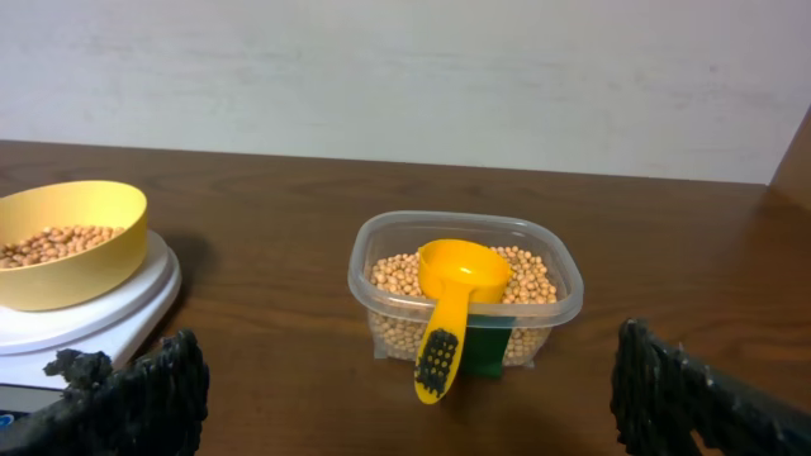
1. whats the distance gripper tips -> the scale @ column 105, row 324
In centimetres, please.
roughly 27.4 cm
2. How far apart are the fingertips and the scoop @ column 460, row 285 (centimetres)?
roughly 17.8 cm
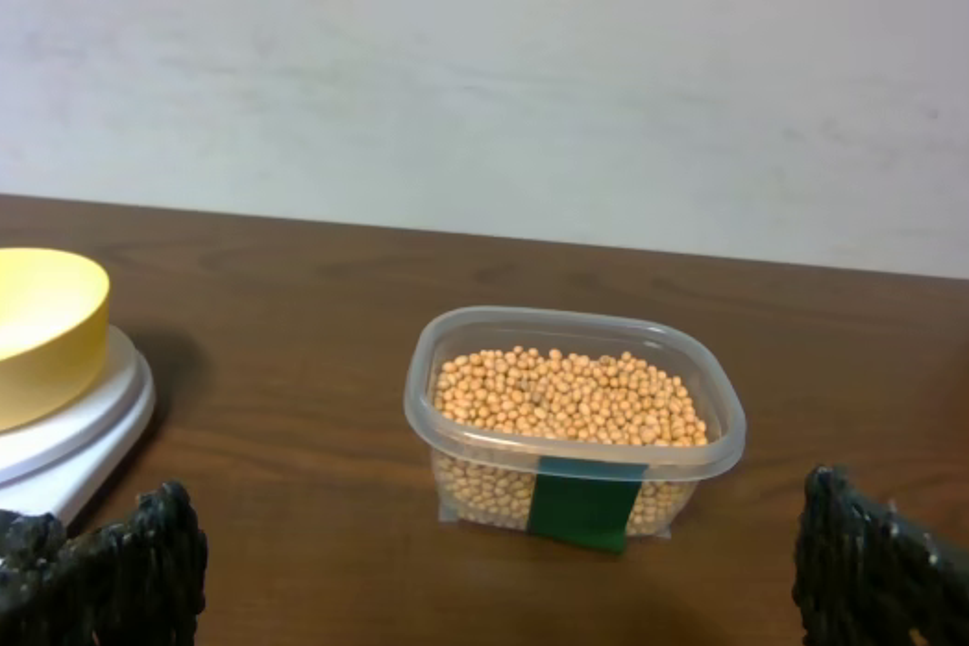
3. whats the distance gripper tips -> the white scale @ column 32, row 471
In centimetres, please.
roughly 27.6 cm
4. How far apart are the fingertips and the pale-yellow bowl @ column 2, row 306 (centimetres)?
roughly 35.2 cm
